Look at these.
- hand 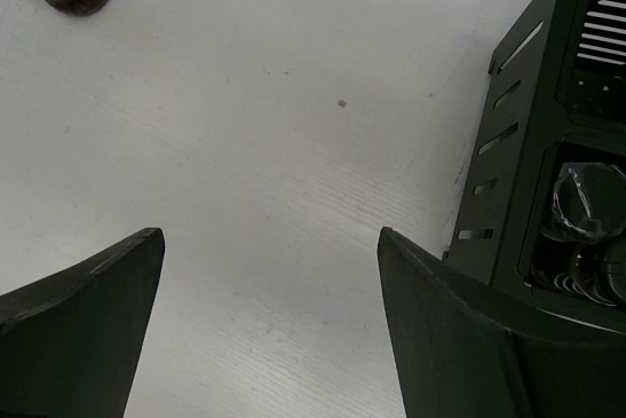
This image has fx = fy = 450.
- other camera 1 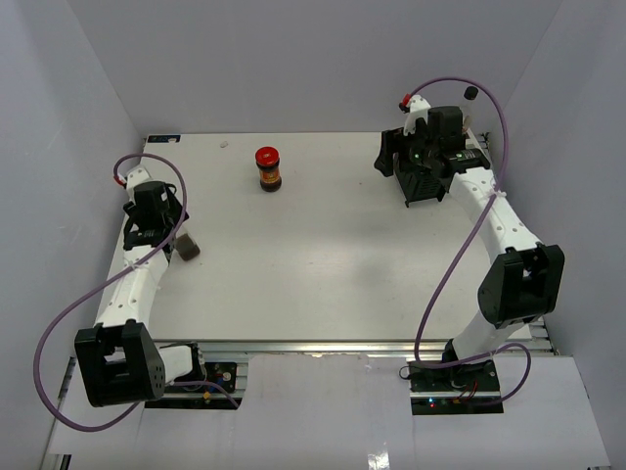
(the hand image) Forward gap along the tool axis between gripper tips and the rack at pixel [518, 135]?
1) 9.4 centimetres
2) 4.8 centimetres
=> 1) 9.4 centimetres
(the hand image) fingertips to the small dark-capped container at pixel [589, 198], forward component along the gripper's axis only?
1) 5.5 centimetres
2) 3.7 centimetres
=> 1) 5.5 centimetres
